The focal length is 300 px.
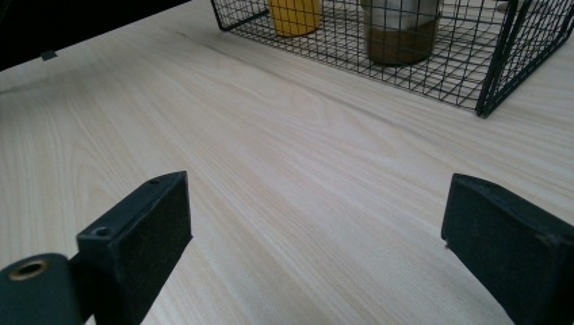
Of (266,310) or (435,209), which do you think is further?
(435,209)

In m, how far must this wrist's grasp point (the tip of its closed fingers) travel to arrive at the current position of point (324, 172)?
0.084

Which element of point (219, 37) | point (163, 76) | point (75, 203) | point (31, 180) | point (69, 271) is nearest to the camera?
point (69, 271)

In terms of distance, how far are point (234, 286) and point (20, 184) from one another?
0.725ft

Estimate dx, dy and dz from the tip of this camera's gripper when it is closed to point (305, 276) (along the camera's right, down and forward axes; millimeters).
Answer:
(0, 51, 34)

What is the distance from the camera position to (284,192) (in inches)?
7.41

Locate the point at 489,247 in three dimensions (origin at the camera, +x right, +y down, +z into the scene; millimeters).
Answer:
(48, 20, 70)

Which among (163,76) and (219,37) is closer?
(163,76)

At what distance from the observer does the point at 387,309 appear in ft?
0.424

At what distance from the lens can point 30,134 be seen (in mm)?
306

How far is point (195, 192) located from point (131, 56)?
32.8cm

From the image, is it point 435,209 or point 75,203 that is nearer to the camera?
point 435,209

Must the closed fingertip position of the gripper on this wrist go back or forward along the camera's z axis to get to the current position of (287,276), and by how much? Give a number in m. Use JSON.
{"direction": "forward", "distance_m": 0.036}

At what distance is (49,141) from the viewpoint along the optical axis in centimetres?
28.9

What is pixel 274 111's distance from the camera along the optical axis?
10.16 inches

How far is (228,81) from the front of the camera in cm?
31.4

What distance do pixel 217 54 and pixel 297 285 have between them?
1.038 feet

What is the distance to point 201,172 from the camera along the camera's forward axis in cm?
21.6

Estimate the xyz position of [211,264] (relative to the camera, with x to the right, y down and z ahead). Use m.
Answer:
(-0.041, 0.056, 0.161)

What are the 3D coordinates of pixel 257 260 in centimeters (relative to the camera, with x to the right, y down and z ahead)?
(-1.5, 5.3, 15.7)

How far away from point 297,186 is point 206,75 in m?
0.209

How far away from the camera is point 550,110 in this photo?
20.0 cm

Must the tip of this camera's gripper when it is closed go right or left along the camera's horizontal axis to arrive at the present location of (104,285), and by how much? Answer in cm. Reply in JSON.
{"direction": "left", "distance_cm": 4.6}

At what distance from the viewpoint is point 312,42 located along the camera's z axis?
0.349 meters

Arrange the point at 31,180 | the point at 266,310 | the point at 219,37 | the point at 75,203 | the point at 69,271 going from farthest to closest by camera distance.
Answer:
the point at 219,37 → the point at 31,180 → the point at 75,203 → the point at 266,310 → the point at 69,271

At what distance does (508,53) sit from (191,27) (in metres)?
0.444

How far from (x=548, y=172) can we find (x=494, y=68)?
0.068m
